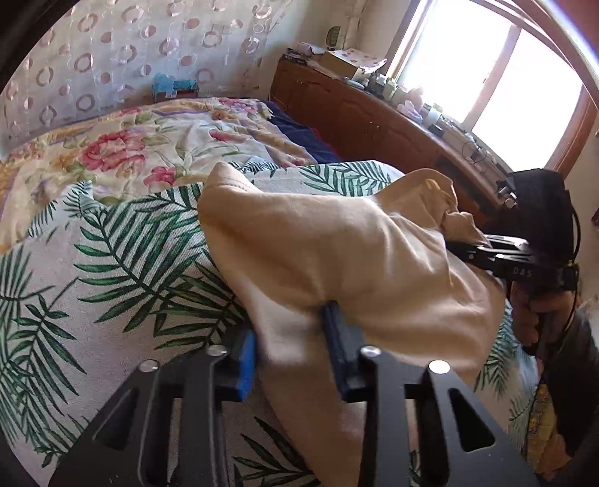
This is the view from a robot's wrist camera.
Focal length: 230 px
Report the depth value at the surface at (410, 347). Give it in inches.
5.0 in.

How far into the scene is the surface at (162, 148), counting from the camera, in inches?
24.0 in.

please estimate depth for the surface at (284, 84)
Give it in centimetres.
155.9 cm.

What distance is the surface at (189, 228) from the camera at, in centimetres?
15.3 cm.

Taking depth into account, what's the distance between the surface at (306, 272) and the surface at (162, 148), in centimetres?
73.9 cm.

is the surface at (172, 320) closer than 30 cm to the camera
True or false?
True.

